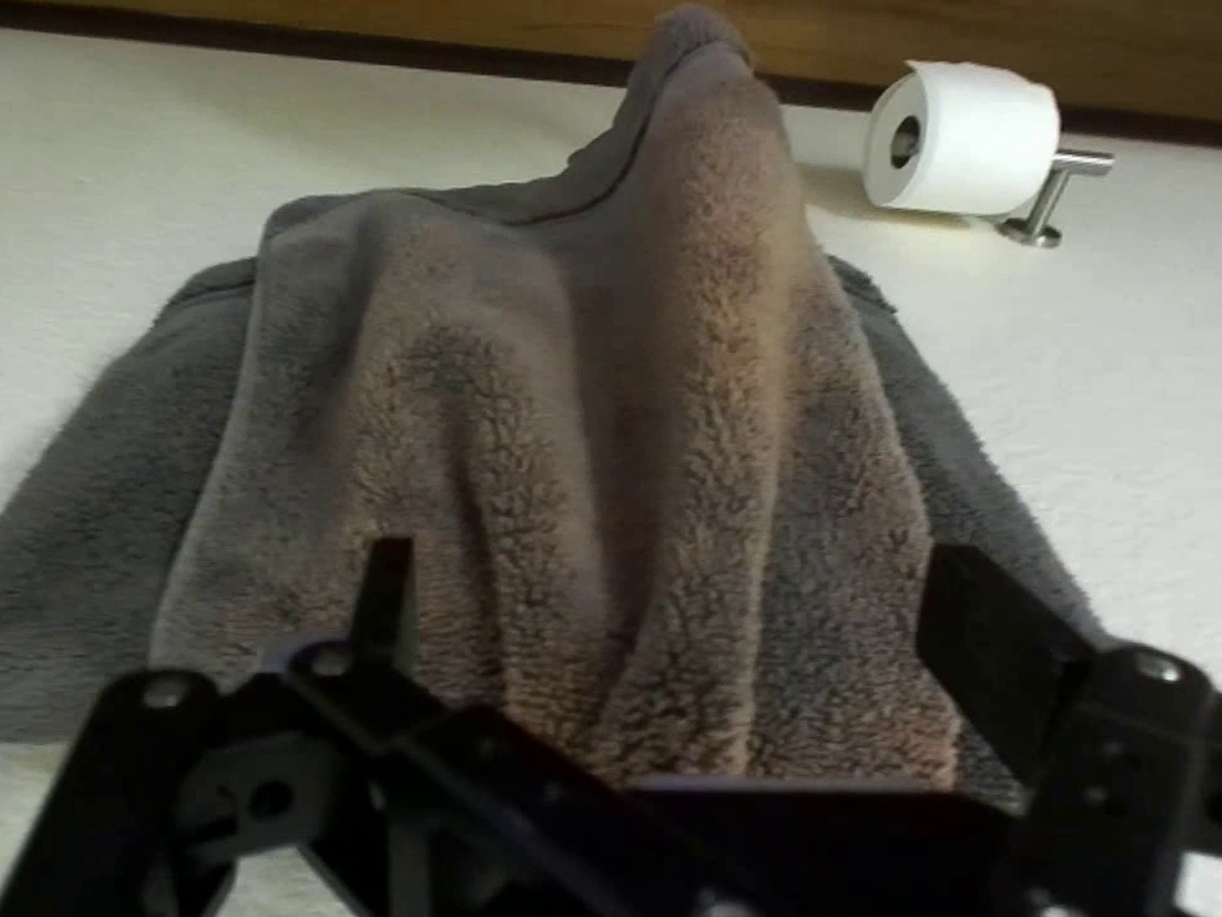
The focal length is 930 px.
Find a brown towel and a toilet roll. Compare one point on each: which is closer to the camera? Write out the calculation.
Brown towel: pixel (502, 422), depth ~ 24.9 cm
Toilet roll: pixel (974, 139), depth ~ 79.8 cm
Depths: 24.9 < 79.8
Closer to the camera: brown towel
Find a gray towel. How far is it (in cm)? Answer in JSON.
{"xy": [80, 547], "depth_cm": 25.5}
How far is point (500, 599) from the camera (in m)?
0.217
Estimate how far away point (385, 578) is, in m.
0.139
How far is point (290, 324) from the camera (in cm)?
34.2
